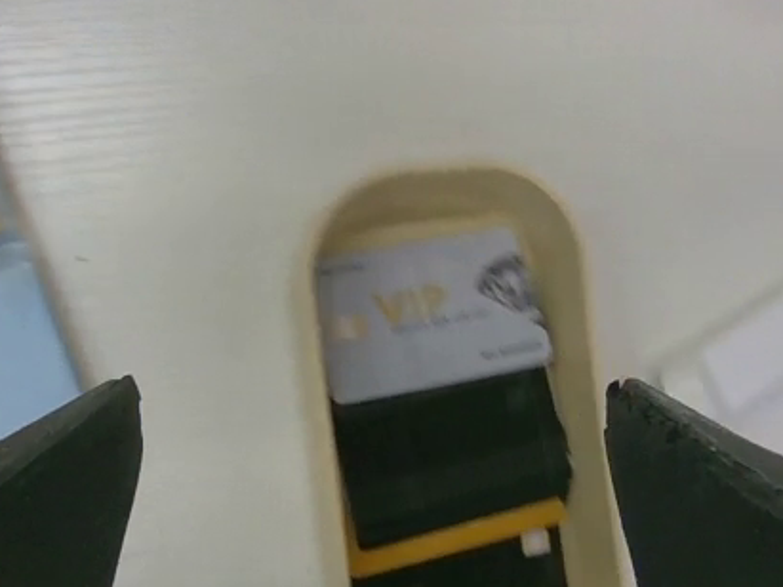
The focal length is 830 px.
Question: The white-grey card length? Tell me briefly.
Answer: About 8.3 cm, I think.

Question: Do you know how wide the white-grey card is? Tell me briefly.
Answer: About 5.4 cm across.

Question: From this vantage point, how far off is the white-grey card? Tell me briefly.
Answer: About 30.5 cm from the camera.

